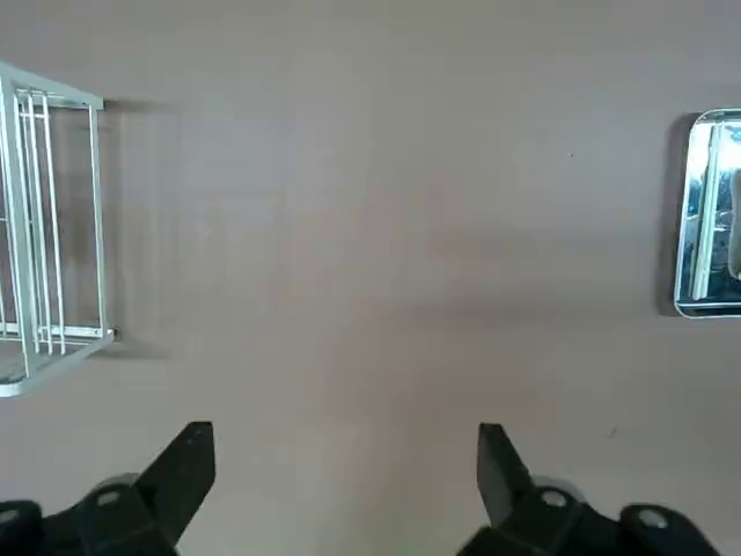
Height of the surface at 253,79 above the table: 0.0 centimeters
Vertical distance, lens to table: 59.5 centimeters
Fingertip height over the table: 45.0 centimeters
